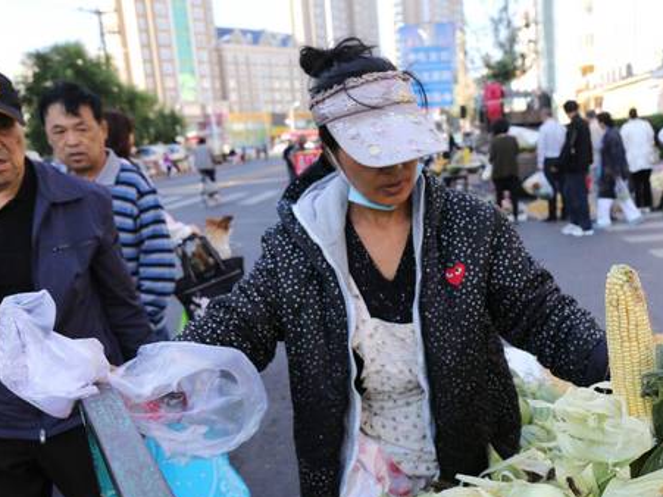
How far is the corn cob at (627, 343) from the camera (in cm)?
125.0
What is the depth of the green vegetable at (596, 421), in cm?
118.0
